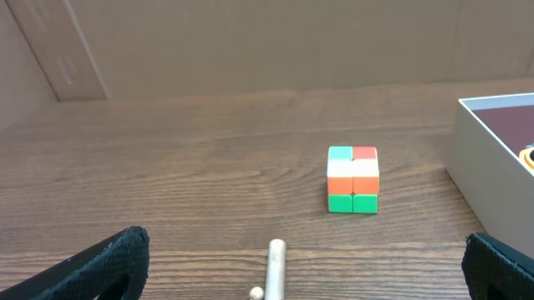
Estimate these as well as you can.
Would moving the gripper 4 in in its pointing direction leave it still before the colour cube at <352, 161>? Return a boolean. true
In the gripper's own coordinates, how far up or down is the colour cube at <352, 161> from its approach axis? down: 3.8 in
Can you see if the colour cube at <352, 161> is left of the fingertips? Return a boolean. false
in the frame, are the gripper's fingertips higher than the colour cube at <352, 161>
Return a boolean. false
